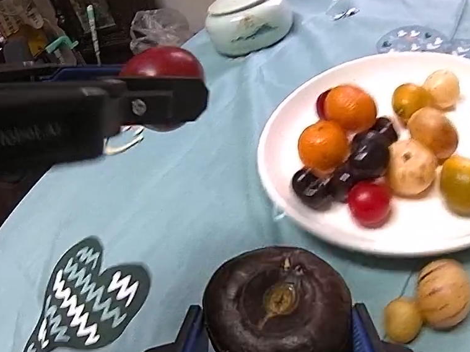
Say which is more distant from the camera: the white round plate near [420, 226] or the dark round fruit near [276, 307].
Looks like the white round plate.

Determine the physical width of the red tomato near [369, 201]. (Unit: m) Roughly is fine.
The red tomato near [369, 201]: about 0.03 m.

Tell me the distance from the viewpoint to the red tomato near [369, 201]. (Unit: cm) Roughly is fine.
About 26 cm from the camera.

